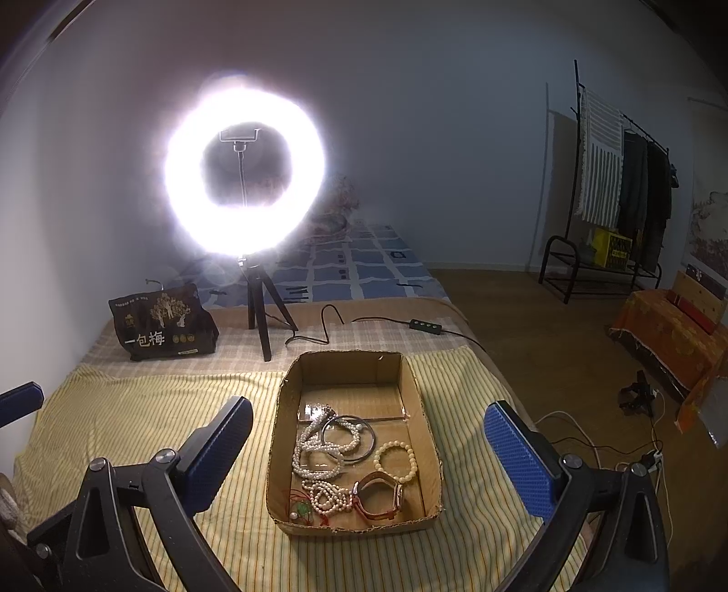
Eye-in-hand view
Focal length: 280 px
The cardboard box near [351, 364] lies at a distance from the blue patterned quilt near [364, 268] of about 60.1 cm.
The dark snack bag near [162, 325] lies at a distance from the yellow striped cloth near [137, 410] of about 18.5 cm.
The watch near [380, 501] lies at a distance from pixel [551, 395] of about 89.4 cm.
Pixel [535, 193] lies at a distance from pixel [278, 533] of about 228.3 cm.
Pixel [571, 155] lies at a distance from pixel [499, 413] of about 247.1 cm.
Pixel [412, 279] lies at a distance from pixel [505, 492] of about 71.8 cm.
Measured from the camera, the closer of pixel [505, 492] and the cardboard box near [351, 364] is pixel [505, 492].
Seen from the camera, the dark snack bag near [162, 325] lies at a depth of 46.4 cm.
